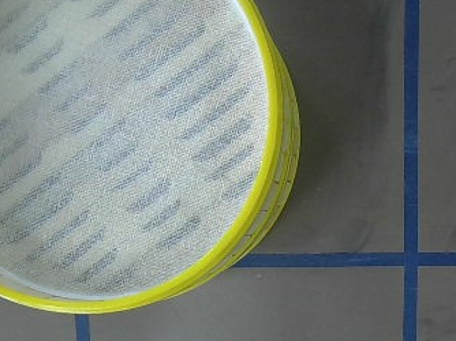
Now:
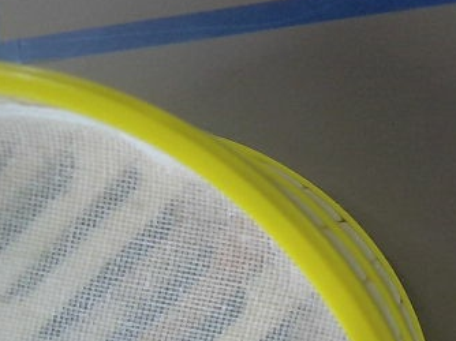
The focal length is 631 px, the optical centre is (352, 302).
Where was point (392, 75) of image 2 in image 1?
out of view
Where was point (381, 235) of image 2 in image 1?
[278, 42]
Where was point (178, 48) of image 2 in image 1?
out of view
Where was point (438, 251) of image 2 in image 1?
[308, 55]
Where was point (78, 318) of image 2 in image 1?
[124, 31]
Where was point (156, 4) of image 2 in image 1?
out of view
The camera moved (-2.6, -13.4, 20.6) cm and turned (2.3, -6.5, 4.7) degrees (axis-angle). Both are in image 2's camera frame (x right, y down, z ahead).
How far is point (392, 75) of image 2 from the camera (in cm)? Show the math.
Match in image 1: out of view, so can't triangulate
Depth by eye ≈ 23.1 cm
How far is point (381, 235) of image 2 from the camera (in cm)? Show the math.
Match in image 1: (278, 42)
Lens distortion: small
Without the rotation = (278, 42) rotated by (-2.3, 6.5, -4.7) degrees = (331, 77)
Disparity in y = 77 − 235 = -158 px
Pixels from centre = 77 − 302 = -225 px
Depth = (focal length × move down − pixels from centre × move ahead) ÷ disparity = (631 × (-13.4) − (-225) × 20.6) ÷ (-158) = (-8455.4 − (-4635)) ÷ (-158) = -3820.4 ÷ (-158) = 24.2 cm
